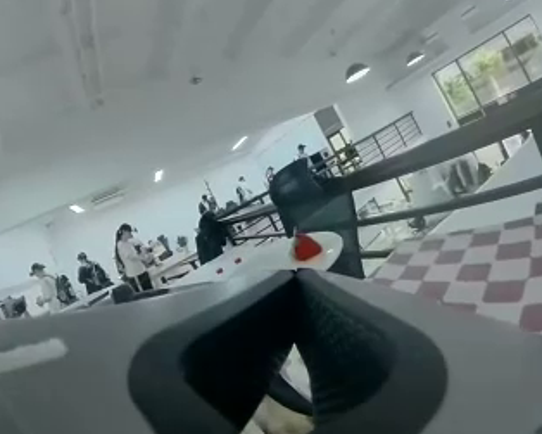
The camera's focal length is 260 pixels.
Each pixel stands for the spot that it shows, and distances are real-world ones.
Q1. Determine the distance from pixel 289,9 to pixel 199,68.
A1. 1.93 metres

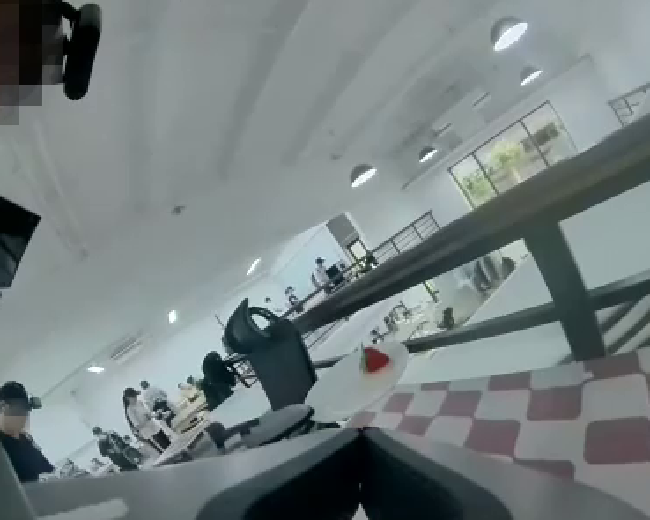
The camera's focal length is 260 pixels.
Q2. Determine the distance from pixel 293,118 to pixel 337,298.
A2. 4.24 metres

